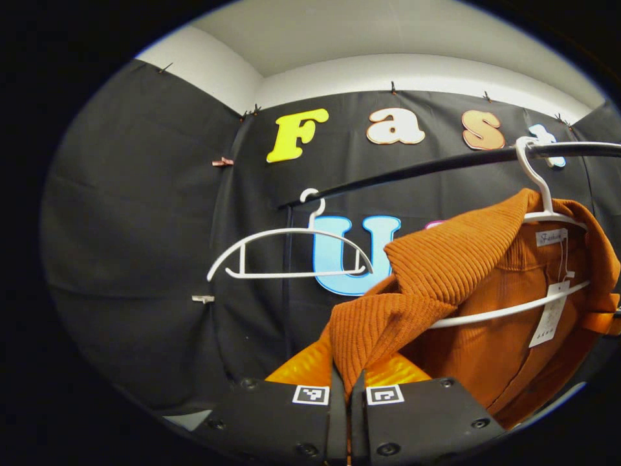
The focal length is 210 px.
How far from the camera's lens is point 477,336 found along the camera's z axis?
4.05 inches

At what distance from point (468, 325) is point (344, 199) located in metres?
0.629

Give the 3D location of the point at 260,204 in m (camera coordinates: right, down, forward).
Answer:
(-0.214, -0.133, 0.850)

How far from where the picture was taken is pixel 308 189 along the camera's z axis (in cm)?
40.2

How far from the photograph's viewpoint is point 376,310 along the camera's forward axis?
99mm

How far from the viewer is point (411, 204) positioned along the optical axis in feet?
1.990

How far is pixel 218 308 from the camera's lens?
33.64 inches

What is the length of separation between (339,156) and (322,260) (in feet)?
1.454

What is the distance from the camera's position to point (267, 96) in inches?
57.17

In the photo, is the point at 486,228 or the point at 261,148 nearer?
the point at 486,228

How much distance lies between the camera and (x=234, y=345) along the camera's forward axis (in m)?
0.819

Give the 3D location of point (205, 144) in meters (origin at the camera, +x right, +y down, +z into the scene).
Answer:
(-0.554, -0.495, 0.867)

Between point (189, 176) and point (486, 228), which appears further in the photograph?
point (189, 176)

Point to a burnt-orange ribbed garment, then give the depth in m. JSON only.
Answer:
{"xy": [451, 272], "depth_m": 0.093}

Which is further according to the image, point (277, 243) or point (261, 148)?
point (261, 148)

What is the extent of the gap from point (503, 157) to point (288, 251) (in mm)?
488

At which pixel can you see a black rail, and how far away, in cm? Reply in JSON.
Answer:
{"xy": [438, 165], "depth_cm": 18.6}

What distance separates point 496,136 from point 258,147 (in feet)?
3.541

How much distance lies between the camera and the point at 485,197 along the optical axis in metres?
0.499

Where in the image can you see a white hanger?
[548,199]
